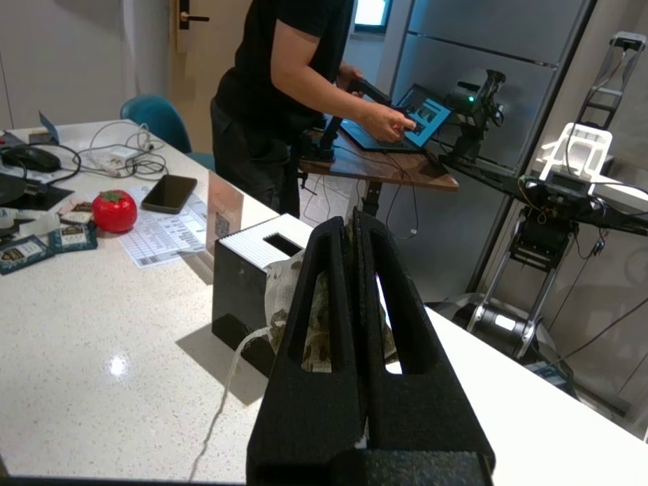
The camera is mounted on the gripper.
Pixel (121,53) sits 2.18 m from the camera.
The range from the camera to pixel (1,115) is 1.91 m.
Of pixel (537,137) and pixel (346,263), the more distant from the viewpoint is pixel (537,137).
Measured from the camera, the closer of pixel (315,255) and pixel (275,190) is pixel (315,255).
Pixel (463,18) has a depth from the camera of 1.67 m.
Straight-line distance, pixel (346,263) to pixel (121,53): 2.48 m.
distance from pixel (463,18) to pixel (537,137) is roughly 0.52 m
